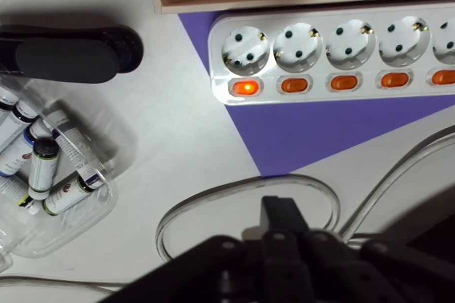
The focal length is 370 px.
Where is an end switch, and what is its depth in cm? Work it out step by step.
Pixel: (245, 88)
Edge pixels: (231, 88), (259, 88)
Apparent size = 259 − 231 = 28 px
Real size ≈ 2.4 cm
Depth = focal length × real size ÷ apparent size = 370 × 2.4 ÷ 28 = 31.7 cm
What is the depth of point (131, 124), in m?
0.38
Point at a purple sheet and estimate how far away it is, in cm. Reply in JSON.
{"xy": [287, 130], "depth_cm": 37.5}
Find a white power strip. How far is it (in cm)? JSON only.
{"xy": [367, 54], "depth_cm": 30.1}
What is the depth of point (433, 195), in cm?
41.1
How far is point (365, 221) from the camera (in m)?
0.43
